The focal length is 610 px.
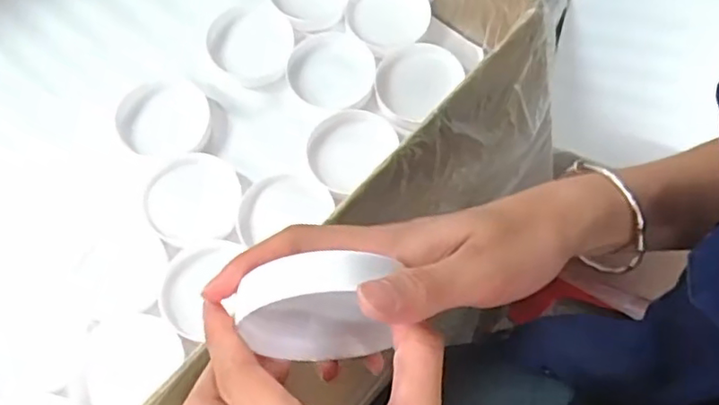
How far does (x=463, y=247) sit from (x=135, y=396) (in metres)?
0.291

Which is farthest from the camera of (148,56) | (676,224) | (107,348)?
(148,56)

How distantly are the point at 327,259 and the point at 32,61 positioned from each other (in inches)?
17.48

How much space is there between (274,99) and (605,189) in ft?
1.063

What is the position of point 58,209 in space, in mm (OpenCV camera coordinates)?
(-245, 5, 501)

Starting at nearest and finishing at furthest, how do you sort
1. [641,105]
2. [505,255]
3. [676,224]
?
1. [505,255]
2. [676,224]
3. [641,105]

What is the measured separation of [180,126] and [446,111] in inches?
8.96

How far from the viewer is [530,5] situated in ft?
1.568

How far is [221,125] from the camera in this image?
1.742 ft

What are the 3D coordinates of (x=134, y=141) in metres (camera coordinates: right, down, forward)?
(-0.186, -0.051, 0.510)

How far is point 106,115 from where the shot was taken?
519mm

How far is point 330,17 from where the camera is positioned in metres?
0.567

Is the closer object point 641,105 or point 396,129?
point 396,129

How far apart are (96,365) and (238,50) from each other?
0.928 ft

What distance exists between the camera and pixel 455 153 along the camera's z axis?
459mm

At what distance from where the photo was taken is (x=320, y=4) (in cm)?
56.6

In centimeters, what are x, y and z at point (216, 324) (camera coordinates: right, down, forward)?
(-5.6, 4.8, 24.2)

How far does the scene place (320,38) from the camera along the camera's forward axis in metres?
0.555

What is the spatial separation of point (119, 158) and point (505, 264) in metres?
0.373

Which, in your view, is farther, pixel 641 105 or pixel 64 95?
pixel 641 105

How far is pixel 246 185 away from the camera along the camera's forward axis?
50.9 cm

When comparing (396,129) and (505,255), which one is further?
(396,129)

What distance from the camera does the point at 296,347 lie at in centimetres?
28.7
